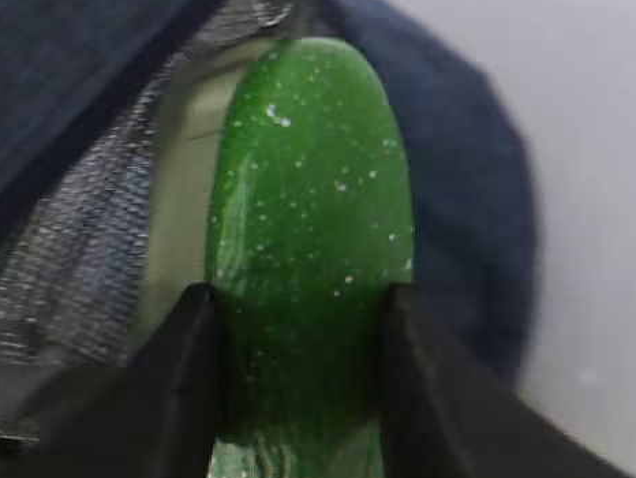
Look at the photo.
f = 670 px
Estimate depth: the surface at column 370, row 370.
11.5 centimeters, roughly.
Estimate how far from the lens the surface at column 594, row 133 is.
Somewhere near 23.5 centimeters.
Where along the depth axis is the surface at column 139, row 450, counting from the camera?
Close to 7.2 centimeters.
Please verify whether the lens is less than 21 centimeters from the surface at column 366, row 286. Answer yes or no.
Yes.
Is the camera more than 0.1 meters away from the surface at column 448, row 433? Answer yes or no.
No.
